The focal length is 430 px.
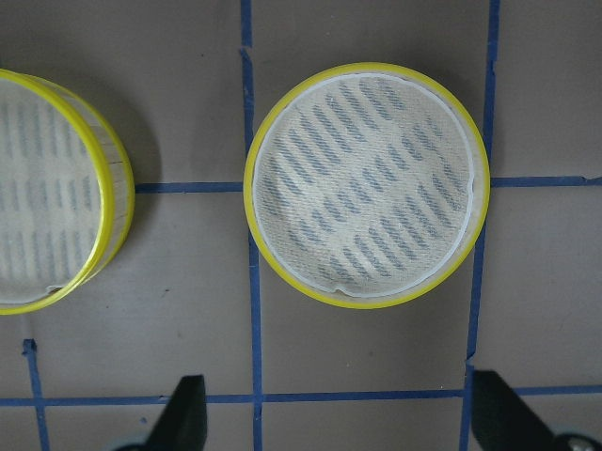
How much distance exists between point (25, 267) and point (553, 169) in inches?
21.33

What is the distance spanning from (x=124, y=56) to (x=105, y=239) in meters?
0.18

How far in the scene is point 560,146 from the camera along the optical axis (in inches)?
17.47

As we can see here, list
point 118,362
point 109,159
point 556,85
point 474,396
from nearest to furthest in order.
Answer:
point 474,396 → point 109,159 → point 556,85 → point 118,362

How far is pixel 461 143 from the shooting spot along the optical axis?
410 millimetres

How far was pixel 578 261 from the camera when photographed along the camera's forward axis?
0.47m

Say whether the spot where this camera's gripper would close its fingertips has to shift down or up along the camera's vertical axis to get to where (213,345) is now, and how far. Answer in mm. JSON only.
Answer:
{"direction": "down", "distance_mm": 75}

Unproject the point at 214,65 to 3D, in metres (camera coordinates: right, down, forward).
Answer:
(-0.089, -0.153, 0.422)

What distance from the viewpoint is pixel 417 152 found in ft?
1.38

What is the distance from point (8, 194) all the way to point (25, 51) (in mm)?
139

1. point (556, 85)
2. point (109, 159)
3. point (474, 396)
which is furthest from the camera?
point (556, 85)

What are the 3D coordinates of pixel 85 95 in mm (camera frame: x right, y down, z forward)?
(-217, -125, 424)

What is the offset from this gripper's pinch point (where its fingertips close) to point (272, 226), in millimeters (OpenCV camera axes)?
(-45, -56, 268)

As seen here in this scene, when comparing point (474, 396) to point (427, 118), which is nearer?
point (474, 396)

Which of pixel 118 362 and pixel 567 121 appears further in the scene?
pixel 118 362

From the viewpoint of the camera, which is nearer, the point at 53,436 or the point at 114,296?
the point at 114,296

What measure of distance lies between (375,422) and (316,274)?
0.661ft

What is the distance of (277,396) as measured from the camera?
49.2cm

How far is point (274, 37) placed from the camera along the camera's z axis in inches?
16.51

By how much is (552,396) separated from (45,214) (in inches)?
22.85

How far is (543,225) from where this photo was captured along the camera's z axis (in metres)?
0.46

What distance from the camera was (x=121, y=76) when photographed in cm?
42.2

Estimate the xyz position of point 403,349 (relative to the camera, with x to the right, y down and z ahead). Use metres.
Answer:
(0.107, 0.142, 0.485)

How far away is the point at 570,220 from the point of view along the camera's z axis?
1.505 ft

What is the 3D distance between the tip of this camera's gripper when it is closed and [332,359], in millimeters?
339

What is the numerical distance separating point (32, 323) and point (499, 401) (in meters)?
0.50

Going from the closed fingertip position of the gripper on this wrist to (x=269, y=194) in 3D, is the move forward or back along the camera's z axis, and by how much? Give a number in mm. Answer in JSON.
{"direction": "forward", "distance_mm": 265}
